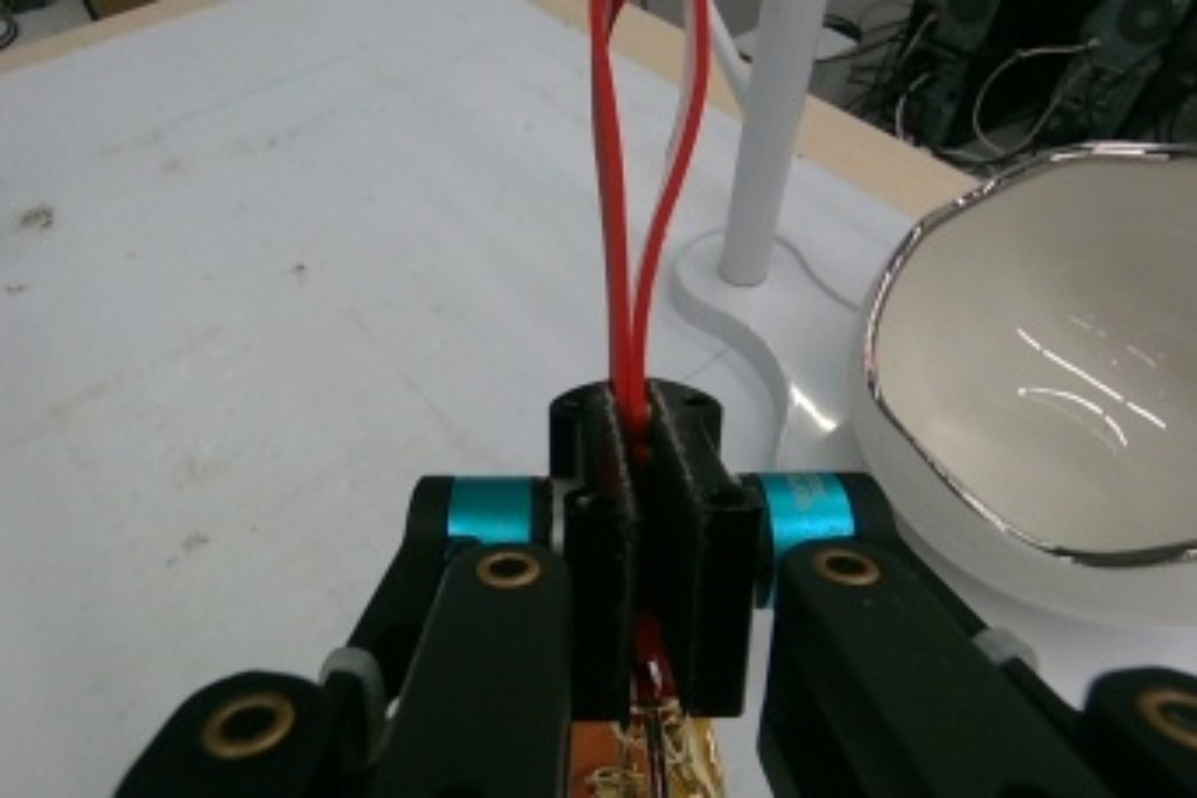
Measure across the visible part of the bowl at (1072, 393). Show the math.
True span ~ 13.1 cm
Opposite edges: (1071, 152), (1071, 614)
Span in the image = 614 - 152 = 462 px
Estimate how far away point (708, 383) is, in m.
0.304
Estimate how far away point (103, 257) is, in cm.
37.0
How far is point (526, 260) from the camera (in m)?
0.352
